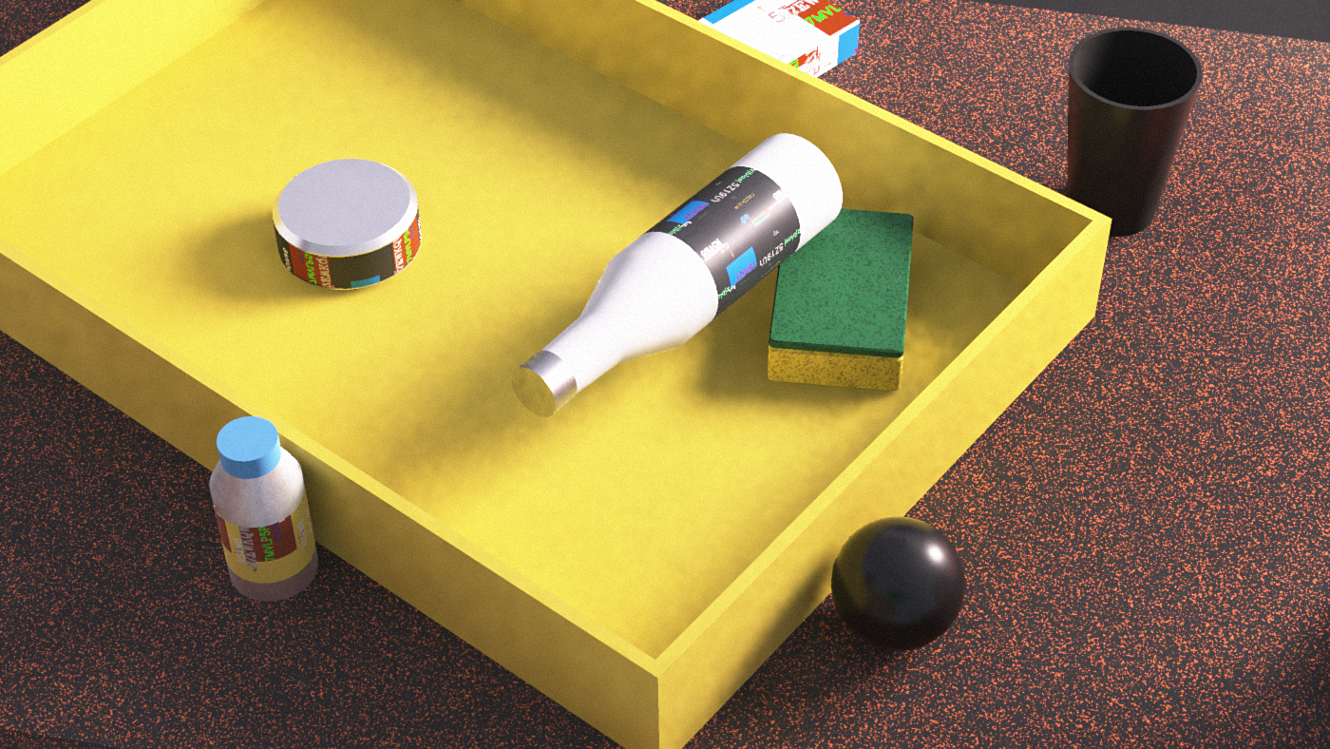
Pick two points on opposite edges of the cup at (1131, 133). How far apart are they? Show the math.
True size ~ 6.7 cm
Opposite edges: (1067, 111), (1177, 149)
Apparent size = sqrt((1177 - 1067)**2 + (149 - 111)**2) = 116 px
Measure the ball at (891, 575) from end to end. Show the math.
True size ~ 6.5 cm
Opposite edges: (856, 530), (939, 635)
Apparent size = sqrt((939 - 856)**2 + (635 - 530)**2) = 134 px
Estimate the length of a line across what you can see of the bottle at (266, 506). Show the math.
True size ~ 4.5 cm
Opposite edges: (216, 517), (306, 499)
Apparent size = sqrt((306 - 216)**2 + (517 - 499)**2) = 92 px
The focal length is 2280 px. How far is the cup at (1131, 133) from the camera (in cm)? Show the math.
Distance from the camera = focal length * true size / apparent size = 2280 * 6.7 / 116 = 131.7 cm
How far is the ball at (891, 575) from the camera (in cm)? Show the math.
Distance from the camera = focal length * true size / apparent size = 2280 * 6.5 / 134 = 110.6 cm
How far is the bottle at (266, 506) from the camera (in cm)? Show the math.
Distance from the camera = focal length * true size / apparent size = 2280 * 4.5 / 92 = 111.5 cm
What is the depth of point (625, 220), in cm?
137.2
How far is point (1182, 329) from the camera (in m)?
1.307
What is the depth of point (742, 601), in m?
1.085
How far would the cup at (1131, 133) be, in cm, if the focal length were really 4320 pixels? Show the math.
Distance from the camera = focal length * true size / apparent size = 4320 * 6.7 / 116 = 249.5 cm
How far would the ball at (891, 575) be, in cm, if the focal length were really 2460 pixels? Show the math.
Distance from the camera = focal length * true size / apparent size = 2460 * 6.5 / 134 = 119.3 cm
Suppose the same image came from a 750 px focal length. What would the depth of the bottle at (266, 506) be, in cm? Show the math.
Distance from the camera = focal length * true size / apparent size = 750 * 4.5 / 92 = 36.7 cm
